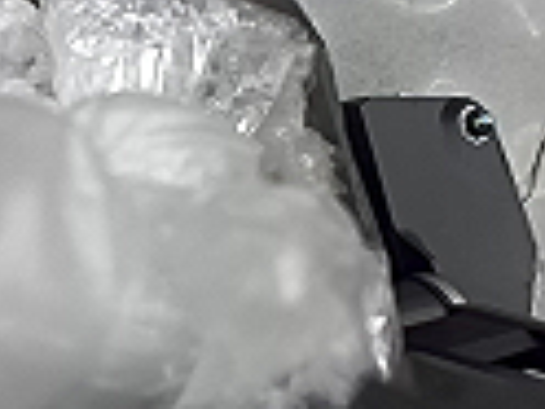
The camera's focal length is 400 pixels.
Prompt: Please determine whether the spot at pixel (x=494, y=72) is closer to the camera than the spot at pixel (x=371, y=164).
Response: No

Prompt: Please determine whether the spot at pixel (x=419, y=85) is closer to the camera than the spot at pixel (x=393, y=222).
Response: No

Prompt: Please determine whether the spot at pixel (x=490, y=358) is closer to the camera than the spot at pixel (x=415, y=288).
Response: Yes

